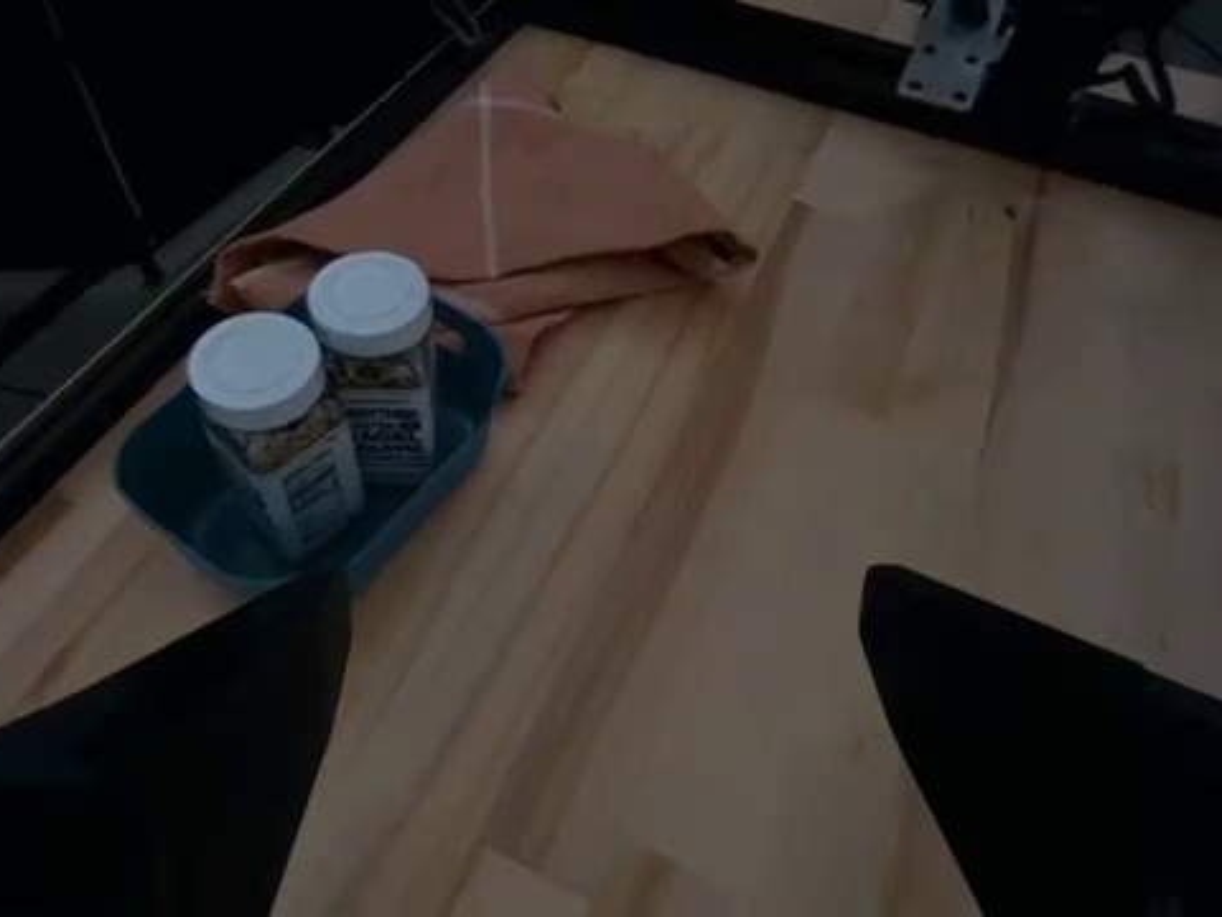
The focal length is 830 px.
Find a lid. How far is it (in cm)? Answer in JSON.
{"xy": [370, 289], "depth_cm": 30.8}
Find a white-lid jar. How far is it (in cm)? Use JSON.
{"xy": [273, 416], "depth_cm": 28.1}
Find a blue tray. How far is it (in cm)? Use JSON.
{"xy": [171, 485], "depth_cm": 34.6}
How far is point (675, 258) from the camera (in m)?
0.459
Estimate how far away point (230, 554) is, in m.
0.358
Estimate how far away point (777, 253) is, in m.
0.496
